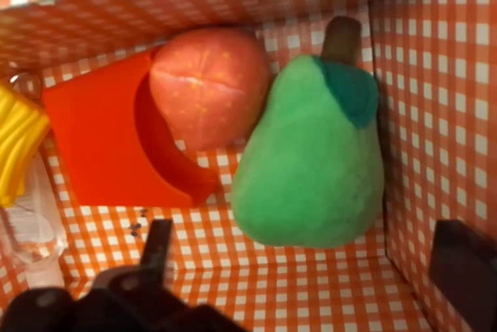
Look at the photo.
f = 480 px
1. Looking at the red toy fruit at column 209, row 87, how wide is it in meters? Roughly is fine. Just the number.
0.05
2. Would you mind estimating how wide the green plushy at column 308, row 168 is in meters? Roughly is fine. Just the number.
0.05
3. How long is the green plushy at column 308, row 168 physically in meters? Roughly is fine. Just the number.
0.08
4. What's the range from the camera to the box at column 438, row 63 in meters? Roughly is fine. Just the number.
0.16
